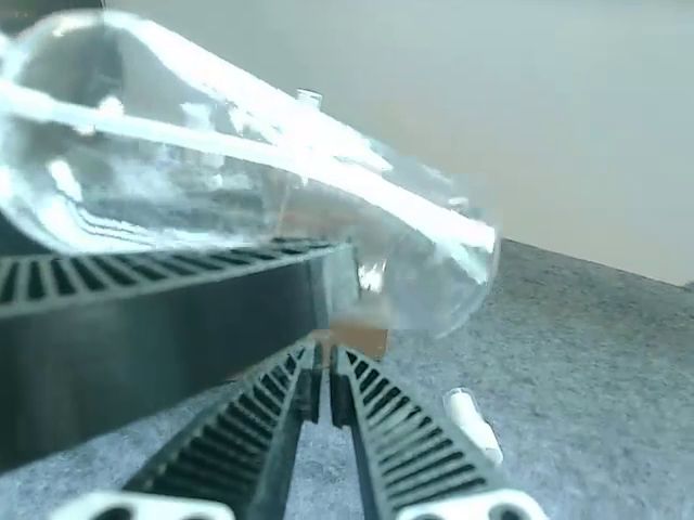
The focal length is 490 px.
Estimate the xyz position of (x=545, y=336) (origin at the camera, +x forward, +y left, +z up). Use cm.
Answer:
(34.2, -13.0, -5.2)

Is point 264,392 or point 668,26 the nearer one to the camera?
point 264,392

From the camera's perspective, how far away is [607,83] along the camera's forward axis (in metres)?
0.38

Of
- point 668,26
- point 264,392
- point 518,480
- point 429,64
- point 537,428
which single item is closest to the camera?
point 264,392

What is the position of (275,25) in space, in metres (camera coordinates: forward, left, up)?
(0.512, 0.087, 0.246)

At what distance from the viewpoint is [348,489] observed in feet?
0.77

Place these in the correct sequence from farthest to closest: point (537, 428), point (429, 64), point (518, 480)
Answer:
point (429, 64) > point (537, 428) > point (518, 480)

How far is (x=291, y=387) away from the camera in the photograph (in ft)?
0.36

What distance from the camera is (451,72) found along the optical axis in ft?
1.43

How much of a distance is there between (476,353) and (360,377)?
22.6 centimetres

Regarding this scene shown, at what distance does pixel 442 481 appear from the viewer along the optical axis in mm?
81

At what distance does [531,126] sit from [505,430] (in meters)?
0.27

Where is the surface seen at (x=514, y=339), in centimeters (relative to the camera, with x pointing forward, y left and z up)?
(33.7, -10.7, -5.4)

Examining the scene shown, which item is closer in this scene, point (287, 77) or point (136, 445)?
point (136, 445)

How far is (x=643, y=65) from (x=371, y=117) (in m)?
0.24

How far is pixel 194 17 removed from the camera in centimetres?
56.8

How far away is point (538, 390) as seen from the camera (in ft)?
0.97

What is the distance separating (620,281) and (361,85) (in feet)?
0.98

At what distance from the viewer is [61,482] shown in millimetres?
231

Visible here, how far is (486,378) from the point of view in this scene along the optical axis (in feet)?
0.99

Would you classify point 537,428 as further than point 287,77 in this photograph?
No

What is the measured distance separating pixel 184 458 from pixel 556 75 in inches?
15.92

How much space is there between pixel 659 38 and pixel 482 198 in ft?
0.60
